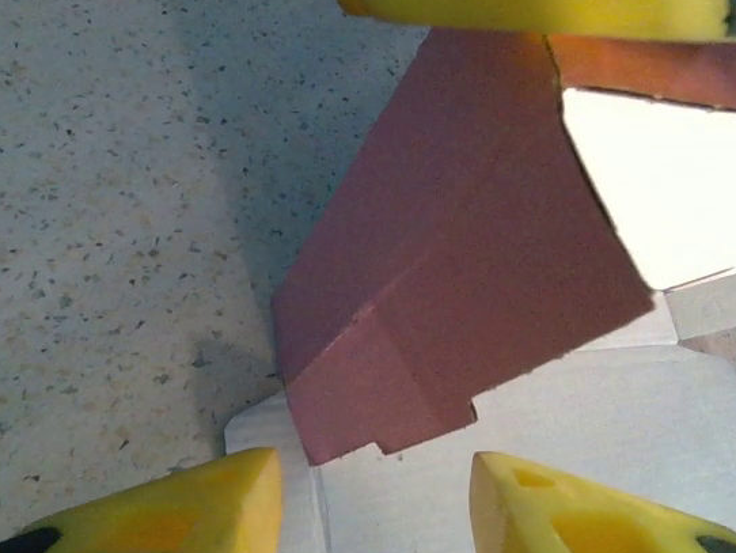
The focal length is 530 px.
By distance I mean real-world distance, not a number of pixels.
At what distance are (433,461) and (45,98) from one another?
17.7cm

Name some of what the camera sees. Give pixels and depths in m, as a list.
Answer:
- speckled table (71, 165): 0.169 m
- paper box (463, 261): 0.078 m

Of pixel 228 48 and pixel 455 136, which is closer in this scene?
pixel 455 136

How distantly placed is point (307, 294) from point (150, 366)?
53mm

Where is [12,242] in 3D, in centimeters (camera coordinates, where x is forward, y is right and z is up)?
(15.2, -10.3, 1.0)

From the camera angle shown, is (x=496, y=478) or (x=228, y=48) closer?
(x=496, y=478)

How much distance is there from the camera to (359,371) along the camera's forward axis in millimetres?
117

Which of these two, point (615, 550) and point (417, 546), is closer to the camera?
point (615, 550)

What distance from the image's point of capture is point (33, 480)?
130 mm

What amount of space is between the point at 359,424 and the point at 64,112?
0.469 feet

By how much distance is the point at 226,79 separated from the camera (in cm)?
20.9

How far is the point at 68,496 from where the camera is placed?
0.131m

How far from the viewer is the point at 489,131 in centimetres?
7.0

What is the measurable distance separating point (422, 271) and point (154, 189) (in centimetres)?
12.4

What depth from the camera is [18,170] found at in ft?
0.529

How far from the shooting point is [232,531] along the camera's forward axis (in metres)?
0.066

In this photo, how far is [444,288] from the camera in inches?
3.30

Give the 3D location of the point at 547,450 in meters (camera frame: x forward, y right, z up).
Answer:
(0.195, 0.067, -0.065)
